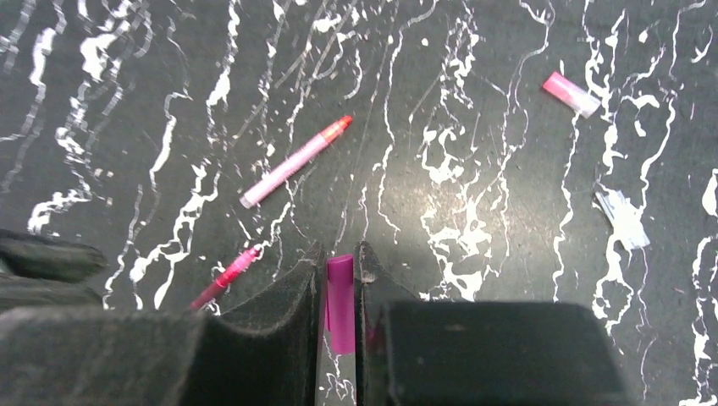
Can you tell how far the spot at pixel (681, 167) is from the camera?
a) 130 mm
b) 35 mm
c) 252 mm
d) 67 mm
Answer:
c
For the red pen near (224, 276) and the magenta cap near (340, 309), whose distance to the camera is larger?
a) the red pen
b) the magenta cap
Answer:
a
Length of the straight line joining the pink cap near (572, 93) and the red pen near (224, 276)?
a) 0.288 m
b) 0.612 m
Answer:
a
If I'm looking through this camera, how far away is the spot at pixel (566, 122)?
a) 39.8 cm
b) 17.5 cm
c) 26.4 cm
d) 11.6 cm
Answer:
c
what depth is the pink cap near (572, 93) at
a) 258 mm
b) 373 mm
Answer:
a
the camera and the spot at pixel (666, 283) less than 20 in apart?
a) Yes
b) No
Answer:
a
